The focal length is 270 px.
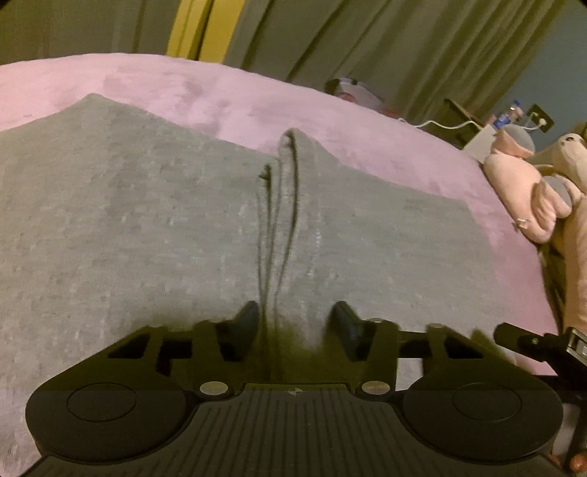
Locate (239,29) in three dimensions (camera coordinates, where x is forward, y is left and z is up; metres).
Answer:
(0.753, 0.204, 0.801)

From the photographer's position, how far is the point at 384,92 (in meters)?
1.152

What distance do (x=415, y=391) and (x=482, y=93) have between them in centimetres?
188.1

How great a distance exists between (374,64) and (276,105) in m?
1.000

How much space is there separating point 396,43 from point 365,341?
1.299 metres

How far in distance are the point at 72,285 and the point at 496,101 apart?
6.787 feet

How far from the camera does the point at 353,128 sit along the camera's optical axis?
38.1 cm

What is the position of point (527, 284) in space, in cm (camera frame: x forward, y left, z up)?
(35.9, -42.1, -6.5)

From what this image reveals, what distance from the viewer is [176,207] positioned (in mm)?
156

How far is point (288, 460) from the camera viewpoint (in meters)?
0.041

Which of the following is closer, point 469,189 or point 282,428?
point 282,428

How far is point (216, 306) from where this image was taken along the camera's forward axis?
0.438 ft

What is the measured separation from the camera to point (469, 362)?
0.209 ft

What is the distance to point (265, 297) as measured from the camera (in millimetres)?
144

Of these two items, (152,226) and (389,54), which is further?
(389,54)

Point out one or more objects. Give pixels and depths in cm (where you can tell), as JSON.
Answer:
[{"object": "yellow strip", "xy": [191, 29], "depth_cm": 70.8}, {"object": "white cable", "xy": [444, 127]}, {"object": "pink plush blanket", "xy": [206, 87], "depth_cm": 29.8}]

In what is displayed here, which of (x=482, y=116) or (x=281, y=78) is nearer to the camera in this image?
(x=281, y=78)

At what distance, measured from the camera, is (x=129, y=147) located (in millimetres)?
165
